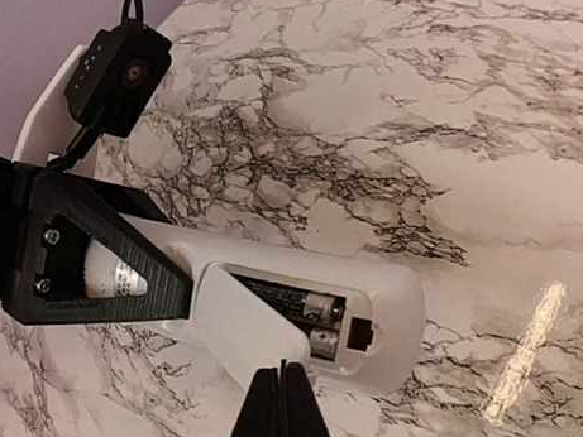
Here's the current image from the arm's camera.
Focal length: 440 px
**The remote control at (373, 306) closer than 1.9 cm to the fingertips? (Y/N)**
N

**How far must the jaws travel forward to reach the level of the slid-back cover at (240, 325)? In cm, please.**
approximately 3.3 cm

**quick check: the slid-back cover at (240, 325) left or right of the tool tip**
left

